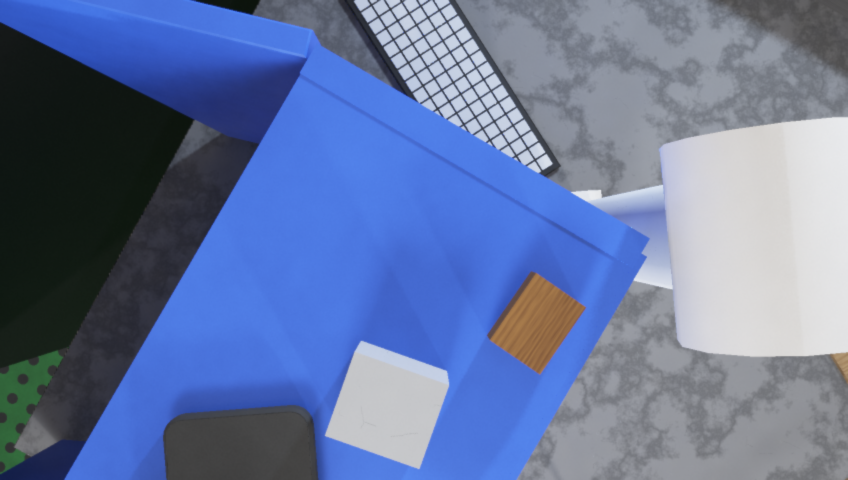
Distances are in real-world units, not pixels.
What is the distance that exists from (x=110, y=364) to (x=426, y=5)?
0.674 metres

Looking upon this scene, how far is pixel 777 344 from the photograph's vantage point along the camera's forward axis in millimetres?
296

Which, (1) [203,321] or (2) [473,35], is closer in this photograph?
(1) [203,321]

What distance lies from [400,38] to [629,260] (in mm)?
704

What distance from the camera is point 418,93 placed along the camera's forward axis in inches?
37.97

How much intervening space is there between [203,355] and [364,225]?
0.331 ft

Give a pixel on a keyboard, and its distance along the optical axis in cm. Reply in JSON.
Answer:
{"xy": [452, 73], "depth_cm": 96.4}

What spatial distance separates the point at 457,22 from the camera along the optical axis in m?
0.964

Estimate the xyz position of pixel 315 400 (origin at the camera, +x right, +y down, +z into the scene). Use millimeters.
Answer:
(-53, 78, 338)

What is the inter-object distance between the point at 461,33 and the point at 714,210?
2.344ft

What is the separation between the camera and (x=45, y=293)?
1212 millimetres

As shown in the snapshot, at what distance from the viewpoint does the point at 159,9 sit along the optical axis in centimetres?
33.7

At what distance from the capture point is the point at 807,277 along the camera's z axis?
29.1 centimetres

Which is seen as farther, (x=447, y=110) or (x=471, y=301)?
(x=447, y=110)

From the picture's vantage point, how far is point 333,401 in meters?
0.338

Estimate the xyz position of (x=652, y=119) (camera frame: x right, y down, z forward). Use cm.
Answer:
(32.4, -17.1, 98.2)

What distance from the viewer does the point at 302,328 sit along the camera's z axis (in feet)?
1.108

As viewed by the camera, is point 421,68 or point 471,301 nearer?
point 471,301
